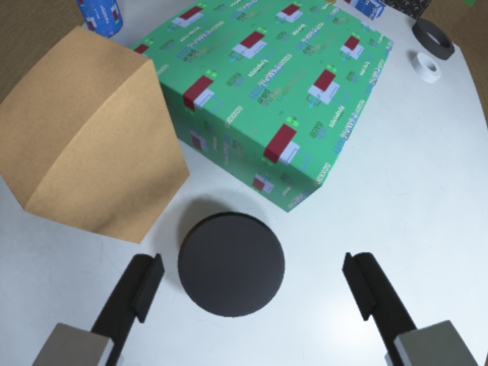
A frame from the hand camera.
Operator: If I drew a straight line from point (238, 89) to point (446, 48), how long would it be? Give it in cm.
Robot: about 49 centimetres
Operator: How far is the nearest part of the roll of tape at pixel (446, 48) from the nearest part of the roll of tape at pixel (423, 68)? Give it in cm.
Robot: about 6 centimetres
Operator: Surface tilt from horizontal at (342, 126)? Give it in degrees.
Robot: about 0°
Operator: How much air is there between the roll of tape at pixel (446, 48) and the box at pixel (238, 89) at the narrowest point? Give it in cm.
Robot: about 25 centimetres
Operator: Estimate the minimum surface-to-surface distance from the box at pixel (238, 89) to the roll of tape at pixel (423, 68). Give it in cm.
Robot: about 15 centimetres
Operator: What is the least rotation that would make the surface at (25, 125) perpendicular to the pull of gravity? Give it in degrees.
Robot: about 0°
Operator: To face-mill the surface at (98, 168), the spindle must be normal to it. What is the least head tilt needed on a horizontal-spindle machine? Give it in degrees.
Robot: about 0°
